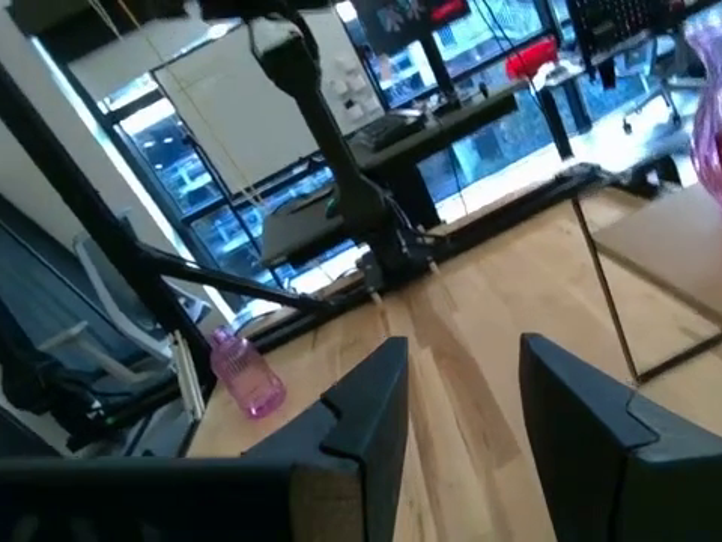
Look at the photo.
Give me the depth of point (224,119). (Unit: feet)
~11.5 feet.
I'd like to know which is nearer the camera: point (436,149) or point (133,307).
Point (436,149).
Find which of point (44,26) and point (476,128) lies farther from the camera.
Point (44,26).
